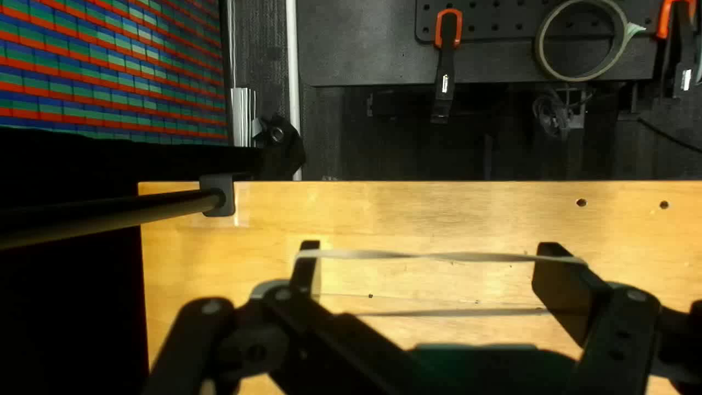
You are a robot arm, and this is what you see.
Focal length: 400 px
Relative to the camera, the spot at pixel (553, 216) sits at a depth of 445 mm.
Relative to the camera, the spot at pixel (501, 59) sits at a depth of 638 mm.
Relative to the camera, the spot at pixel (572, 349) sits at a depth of 457 mm.
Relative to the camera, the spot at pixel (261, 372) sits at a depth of 116 mm.
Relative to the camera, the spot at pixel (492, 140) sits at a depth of 1239 mm.
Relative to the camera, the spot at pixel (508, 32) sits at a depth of 626 mm.
